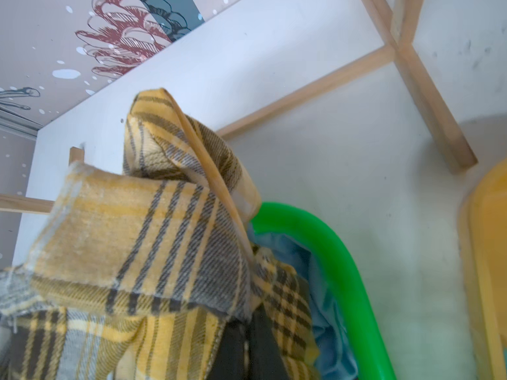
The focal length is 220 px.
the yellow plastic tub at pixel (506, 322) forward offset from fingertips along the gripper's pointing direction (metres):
0.04
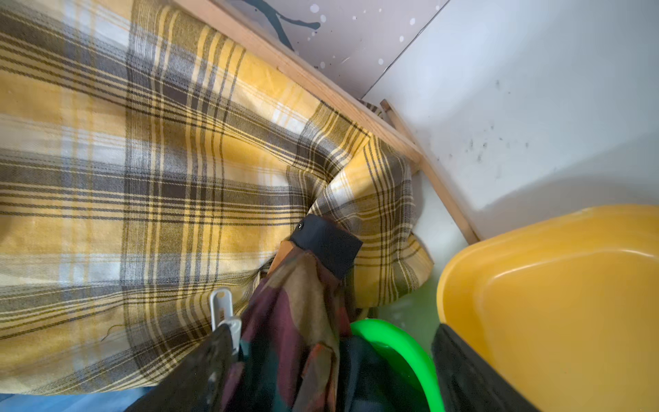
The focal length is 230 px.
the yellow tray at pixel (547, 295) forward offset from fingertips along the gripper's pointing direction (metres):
0.09
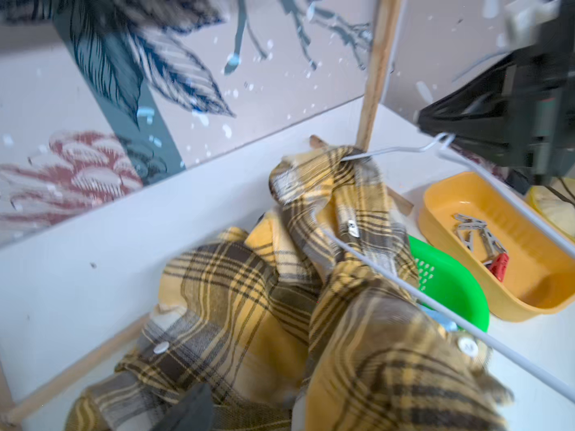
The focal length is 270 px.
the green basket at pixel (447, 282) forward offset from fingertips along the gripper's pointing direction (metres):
0.23
